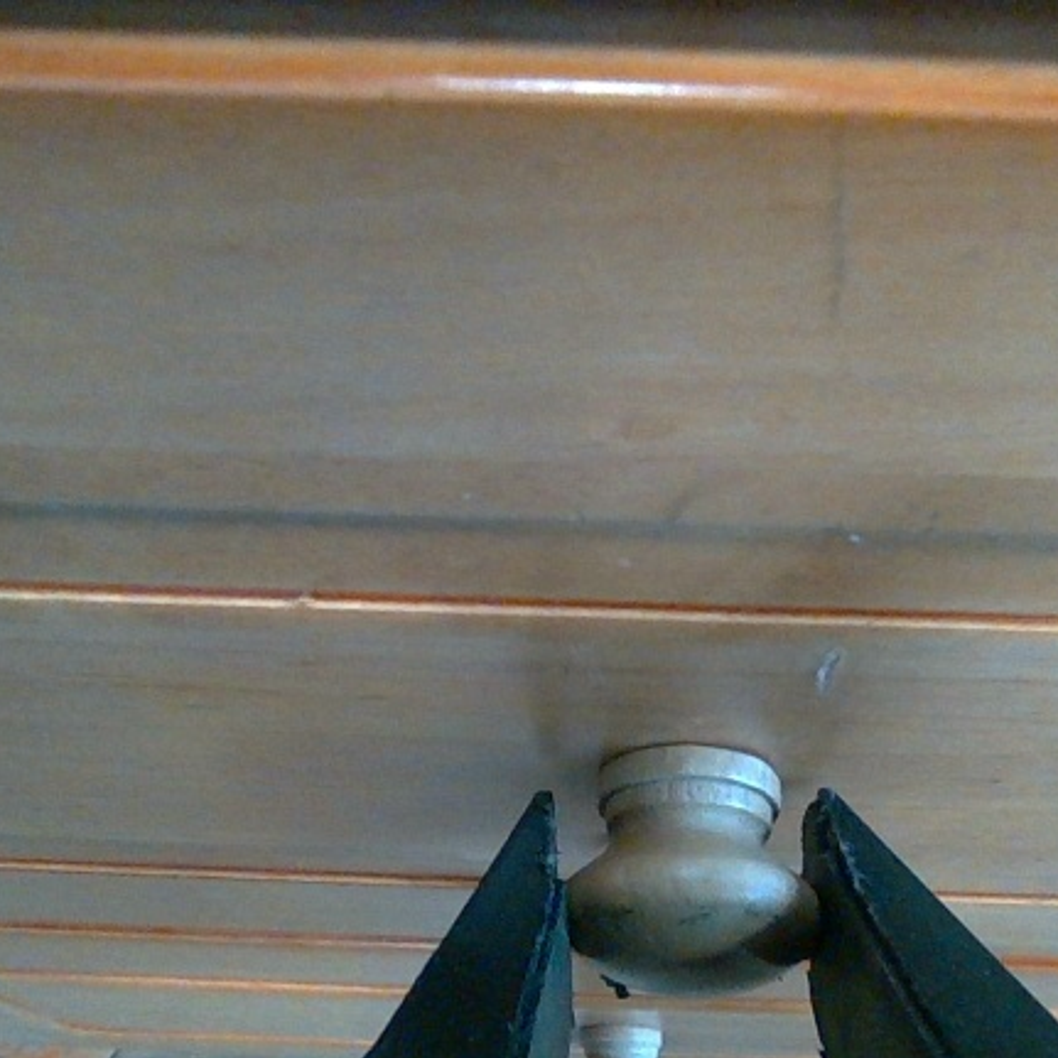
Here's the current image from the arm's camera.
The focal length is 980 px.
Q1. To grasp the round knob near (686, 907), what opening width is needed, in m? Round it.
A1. 0.02 m

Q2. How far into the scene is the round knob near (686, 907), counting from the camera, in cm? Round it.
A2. 8 cm

